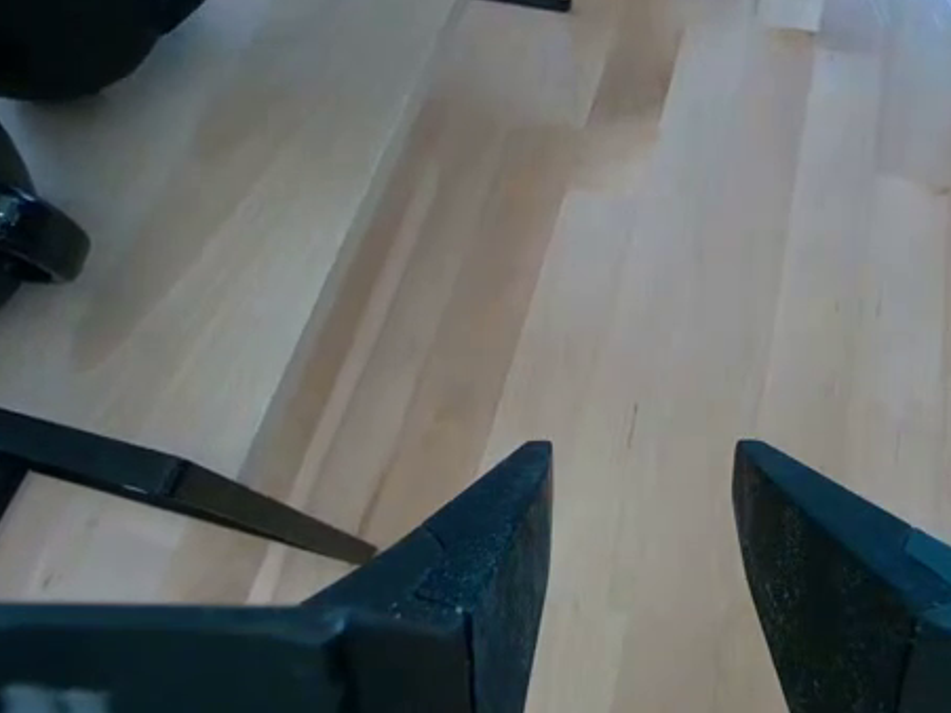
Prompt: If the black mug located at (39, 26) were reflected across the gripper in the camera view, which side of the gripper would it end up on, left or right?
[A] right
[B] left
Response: [A] right

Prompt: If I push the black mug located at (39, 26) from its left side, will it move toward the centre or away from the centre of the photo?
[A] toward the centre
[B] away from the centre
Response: [A] toward the centre

